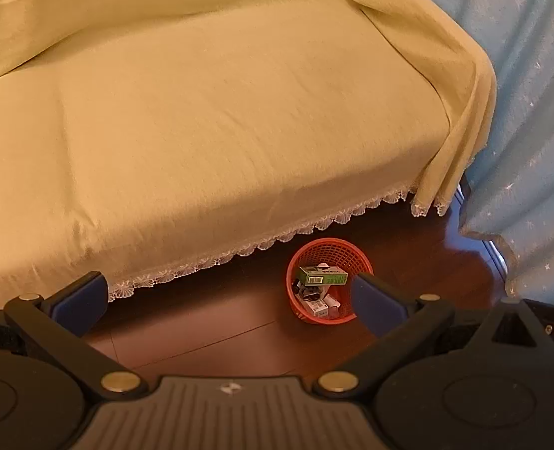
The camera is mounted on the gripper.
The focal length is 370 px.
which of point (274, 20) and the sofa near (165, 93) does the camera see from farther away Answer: Point (274, 20).
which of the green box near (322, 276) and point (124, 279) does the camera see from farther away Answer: The green box near (322, 276).
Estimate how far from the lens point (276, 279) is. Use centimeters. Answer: 97 cm.
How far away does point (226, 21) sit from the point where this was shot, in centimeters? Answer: 83 cm.
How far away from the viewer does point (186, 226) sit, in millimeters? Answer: 673 mm.
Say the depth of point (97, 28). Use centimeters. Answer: 74 cm.
